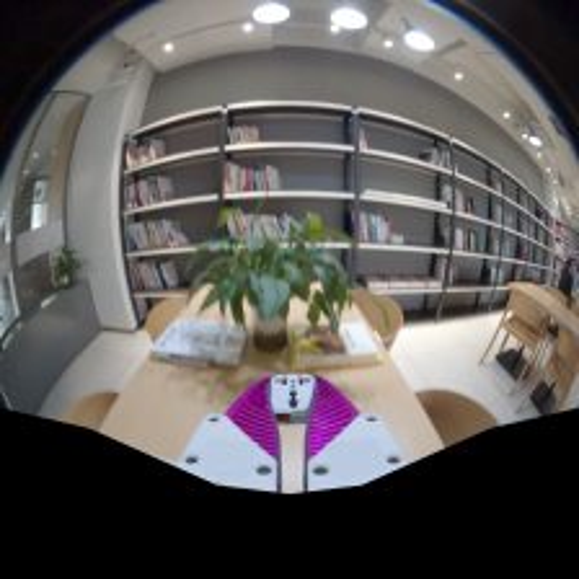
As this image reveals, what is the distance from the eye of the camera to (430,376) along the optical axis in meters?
1.389

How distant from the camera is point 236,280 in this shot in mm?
408

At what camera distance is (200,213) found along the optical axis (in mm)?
1945

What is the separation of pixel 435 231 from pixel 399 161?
88.6 centimetres

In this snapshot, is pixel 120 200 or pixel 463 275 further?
pixel 463 275

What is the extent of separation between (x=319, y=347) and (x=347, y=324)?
141 mm

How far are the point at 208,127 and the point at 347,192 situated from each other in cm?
148.0

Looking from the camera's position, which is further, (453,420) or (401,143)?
(401,143)

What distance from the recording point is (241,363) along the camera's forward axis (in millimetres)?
521

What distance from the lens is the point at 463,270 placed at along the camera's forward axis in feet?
7.256

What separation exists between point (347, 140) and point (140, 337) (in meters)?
2.772

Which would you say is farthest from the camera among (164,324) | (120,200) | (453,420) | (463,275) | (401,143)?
(463,275)

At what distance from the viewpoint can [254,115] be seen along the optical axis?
1.592m

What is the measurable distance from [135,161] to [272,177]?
1410 mm

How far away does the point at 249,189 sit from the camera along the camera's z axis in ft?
5.747

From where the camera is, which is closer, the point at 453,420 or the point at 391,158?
the point at 453,420

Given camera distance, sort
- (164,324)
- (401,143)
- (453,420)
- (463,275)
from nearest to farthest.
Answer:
(453,420) → (164,324) → (401,143) → (463,275)

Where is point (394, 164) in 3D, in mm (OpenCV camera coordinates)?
(1011, -1211, 1780)

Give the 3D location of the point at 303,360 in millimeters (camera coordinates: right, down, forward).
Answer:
(31, 164, 501)

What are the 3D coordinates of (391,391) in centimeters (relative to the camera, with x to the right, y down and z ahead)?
(21.8, 22.0, 41.3)

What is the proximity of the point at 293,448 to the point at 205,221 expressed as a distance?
6.773ft

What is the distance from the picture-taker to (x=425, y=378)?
54.21 inches

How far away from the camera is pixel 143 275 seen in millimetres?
1942
